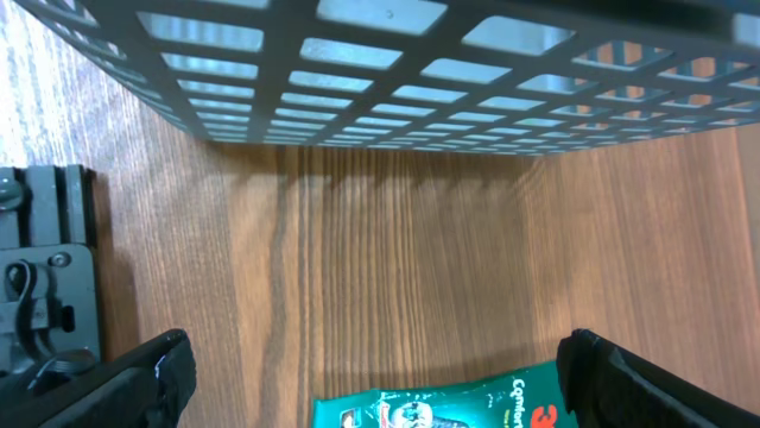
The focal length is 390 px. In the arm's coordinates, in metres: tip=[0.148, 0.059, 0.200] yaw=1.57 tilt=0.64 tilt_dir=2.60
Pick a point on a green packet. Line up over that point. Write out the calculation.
Green packet: at (513, 400)
Spot straight below the gripper: (277, 279)
Offset right in the picture ≈ 0.207 m
Offset up in the picture ≈ -0.109 m
Picture right, in the arm's axes = (cos(yaw), sin(yaw)) = (cos(1.57), sin(1.57)) = (0.001, 1.000)
Picture up, in the arm's axes = (-sin(yaw), cos(yaw)) = (-1.000, 0.001)
Move = offset right × picture right + offset up × picture up = 0.207 × (0.001, 1.000) + (-0.109) × (-1.000, 0.001) = (0.109, 0.207) m
Goal = tip + move = (0.148, 0.059) + (0.109, 0.207) = (0.257, 0.266) m
Distance to move = √(0.109² + 0.207²) = 0.234 m
Lined up before the move (within 0.02 m)? 0.234 ≥ 0.02, so no
